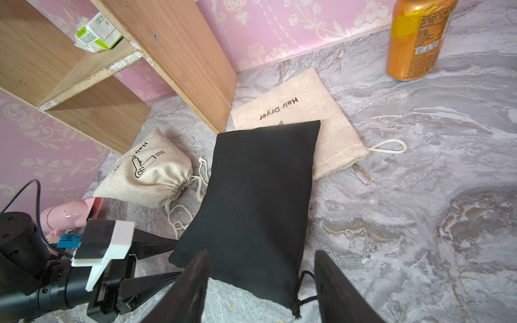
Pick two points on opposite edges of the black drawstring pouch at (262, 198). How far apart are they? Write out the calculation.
Physical size ≈ 24.3 cm
Opposite edges: (231, 283), (291, 124)
Apparent size = √((291 − 231)² + (283 − 124)²) = 170 px
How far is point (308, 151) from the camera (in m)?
0.292
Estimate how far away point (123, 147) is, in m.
0.588
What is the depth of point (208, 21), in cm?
46.6
